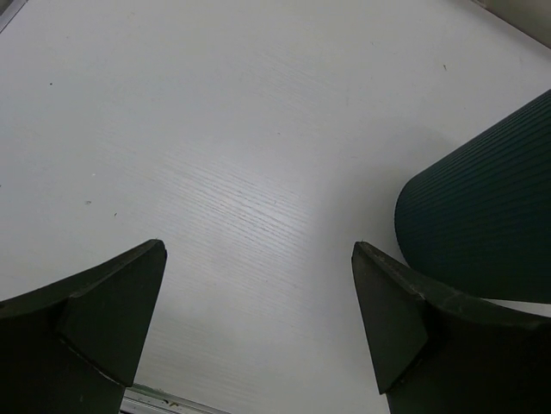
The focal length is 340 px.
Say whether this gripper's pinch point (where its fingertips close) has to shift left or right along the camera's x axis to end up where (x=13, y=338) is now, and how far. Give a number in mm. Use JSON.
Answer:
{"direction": "left", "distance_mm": 44}

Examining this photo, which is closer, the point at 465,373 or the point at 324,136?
the point at 465,373

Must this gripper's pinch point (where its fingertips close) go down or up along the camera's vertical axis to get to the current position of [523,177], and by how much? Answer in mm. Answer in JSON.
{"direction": "up", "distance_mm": 40}

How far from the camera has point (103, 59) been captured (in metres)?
0.364

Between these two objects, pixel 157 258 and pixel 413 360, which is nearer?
pixel 413 360

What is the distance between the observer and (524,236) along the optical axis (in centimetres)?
24.6

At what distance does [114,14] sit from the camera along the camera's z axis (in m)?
0.380

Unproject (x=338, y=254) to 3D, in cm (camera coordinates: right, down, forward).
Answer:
(7.8, 4.9, 37.9)

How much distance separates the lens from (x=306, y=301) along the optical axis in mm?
356

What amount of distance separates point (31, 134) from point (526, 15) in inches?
30.11

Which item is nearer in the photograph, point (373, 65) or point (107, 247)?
point (107, 247)

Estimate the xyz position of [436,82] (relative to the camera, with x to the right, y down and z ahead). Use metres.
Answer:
(0.245, -0.187, 0.490)

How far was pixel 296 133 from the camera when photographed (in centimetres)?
40.5

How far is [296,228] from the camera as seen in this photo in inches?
14.73

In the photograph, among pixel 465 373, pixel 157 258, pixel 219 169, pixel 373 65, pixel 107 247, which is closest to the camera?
pixel 465 373

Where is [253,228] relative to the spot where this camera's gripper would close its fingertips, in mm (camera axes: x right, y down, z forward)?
(-11, 2, 211)

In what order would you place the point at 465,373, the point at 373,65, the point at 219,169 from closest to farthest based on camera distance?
the point at 465,373
the point at 219,169
the point at 373,65

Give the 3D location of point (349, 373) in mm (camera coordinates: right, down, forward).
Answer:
(83, 169, 348)

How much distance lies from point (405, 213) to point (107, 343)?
1.168 feet

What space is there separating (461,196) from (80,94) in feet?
1.267

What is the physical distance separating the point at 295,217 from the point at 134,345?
271mm

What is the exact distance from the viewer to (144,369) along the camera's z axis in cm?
30.0

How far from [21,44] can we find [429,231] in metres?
0.461

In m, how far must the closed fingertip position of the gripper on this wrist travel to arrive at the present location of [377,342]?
0.062

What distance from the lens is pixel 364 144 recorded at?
428mm

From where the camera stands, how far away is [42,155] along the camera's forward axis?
32.3cm

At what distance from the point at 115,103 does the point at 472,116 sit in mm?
482
